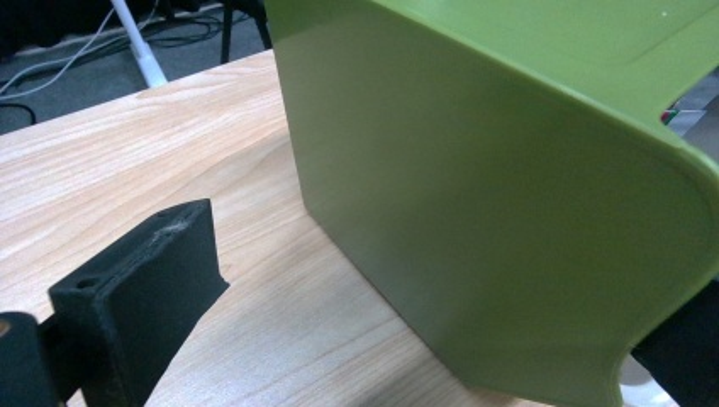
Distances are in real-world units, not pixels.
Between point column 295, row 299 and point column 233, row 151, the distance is 0.117 m.
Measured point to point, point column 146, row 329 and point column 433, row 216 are 0.067 m apart.
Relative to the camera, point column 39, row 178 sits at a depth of 0.230 m.
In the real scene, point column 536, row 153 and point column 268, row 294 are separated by 0.143 m, point to point.
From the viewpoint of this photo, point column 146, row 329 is 0.064 m away.
